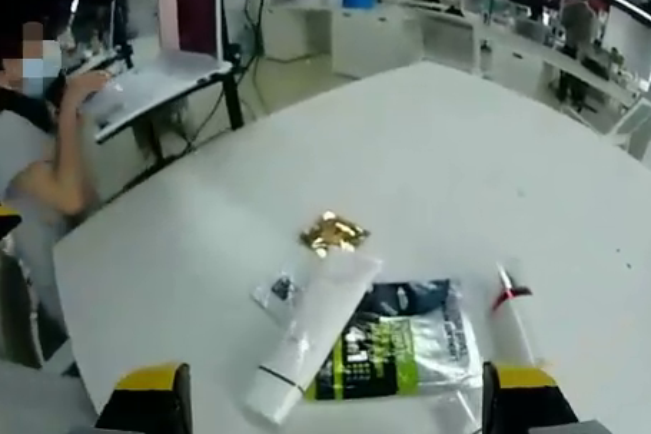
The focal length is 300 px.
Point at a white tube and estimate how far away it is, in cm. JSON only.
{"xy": [342, 280], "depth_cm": 29.4}
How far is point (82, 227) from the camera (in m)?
0.371
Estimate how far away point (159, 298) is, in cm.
29.2
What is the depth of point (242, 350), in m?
0.257
